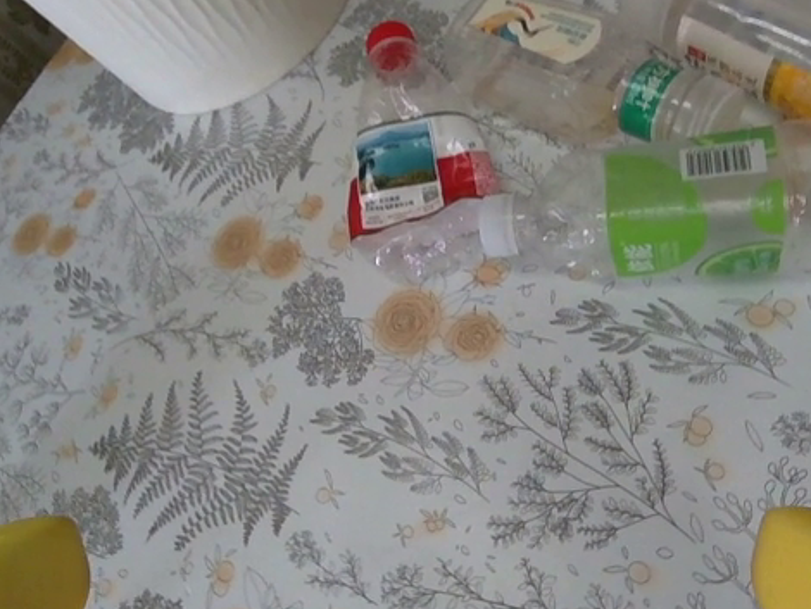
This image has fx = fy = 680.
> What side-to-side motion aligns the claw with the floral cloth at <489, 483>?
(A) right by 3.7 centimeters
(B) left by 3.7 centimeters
(A)
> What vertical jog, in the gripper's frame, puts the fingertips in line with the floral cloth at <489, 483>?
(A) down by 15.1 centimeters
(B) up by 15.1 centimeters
(A)
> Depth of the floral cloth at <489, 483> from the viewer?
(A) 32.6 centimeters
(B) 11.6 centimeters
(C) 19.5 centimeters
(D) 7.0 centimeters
(A)
